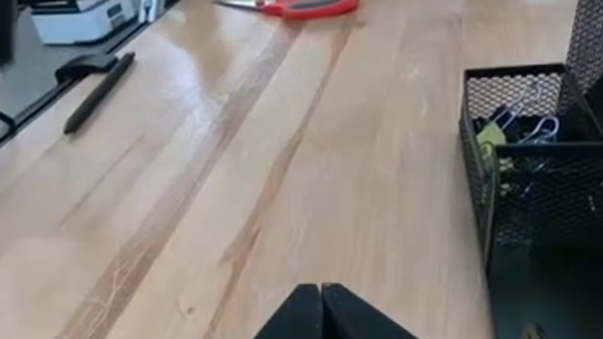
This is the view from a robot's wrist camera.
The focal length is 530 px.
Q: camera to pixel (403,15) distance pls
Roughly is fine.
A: 489 mm
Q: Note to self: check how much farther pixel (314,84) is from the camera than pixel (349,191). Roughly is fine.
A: 112 mm
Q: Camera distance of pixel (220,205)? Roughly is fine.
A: 289 mm
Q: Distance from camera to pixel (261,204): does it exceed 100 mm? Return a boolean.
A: true
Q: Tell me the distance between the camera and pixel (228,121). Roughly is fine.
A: 367 mm
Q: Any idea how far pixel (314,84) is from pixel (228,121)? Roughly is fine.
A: 73 mm
